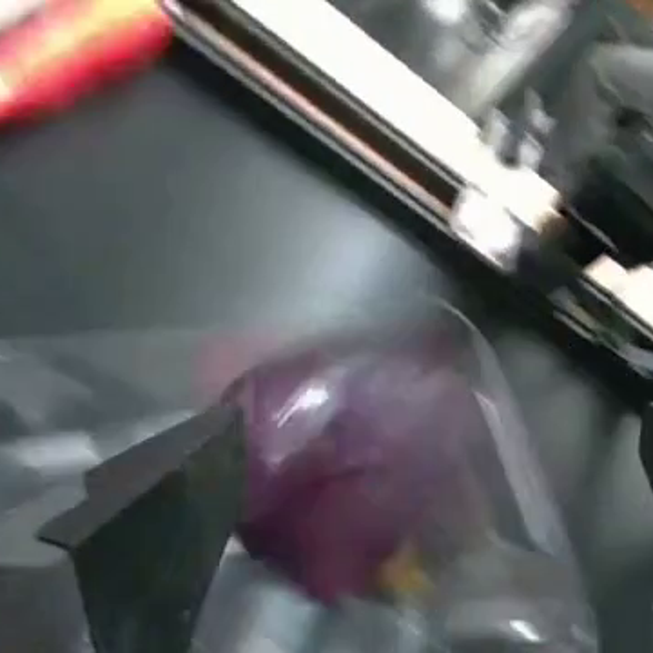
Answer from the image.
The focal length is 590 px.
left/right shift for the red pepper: Left 0.191 m
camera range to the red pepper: 0.339 m
